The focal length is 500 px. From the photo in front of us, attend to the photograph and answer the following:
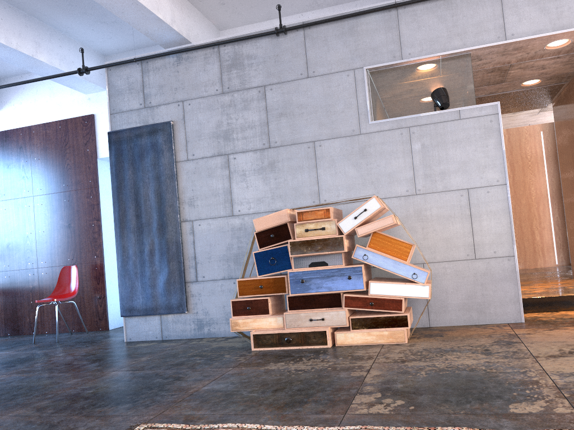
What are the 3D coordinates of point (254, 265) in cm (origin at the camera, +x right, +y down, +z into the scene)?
(-59, 43, 545)

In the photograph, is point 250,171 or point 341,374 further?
point 250,171

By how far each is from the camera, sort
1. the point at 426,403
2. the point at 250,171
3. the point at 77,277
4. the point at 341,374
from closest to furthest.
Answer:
the point at 426,403
the point at 341,374
the point at 250,171
the point at 77,277

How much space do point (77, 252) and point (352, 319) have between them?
15.6ft

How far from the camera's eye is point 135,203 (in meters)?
5.81

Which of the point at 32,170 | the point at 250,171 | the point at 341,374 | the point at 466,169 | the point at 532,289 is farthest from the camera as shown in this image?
the point at 32,170

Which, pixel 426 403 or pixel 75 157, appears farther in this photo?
pixel 75 157

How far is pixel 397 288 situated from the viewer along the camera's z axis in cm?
431

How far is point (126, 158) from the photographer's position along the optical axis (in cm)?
586

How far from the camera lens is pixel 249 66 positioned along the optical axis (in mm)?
5523

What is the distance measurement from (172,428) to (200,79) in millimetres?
4187

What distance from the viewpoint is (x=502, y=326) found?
461 centimetres

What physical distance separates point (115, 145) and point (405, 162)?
11.2ft

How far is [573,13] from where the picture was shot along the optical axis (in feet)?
15.4

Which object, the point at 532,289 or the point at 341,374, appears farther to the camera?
the point at 532,289

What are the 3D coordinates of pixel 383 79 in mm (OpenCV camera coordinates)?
(790, -1544, 5240)

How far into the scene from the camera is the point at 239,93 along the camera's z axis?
5550 mm

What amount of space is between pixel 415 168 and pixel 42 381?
388 centimetres

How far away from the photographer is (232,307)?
477 cm

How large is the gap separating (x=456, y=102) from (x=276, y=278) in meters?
2.53

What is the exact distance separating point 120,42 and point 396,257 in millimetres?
5030

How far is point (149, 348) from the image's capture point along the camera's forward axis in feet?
17.1

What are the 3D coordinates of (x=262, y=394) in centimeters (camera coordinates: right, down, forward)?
(-29, 105, 310)
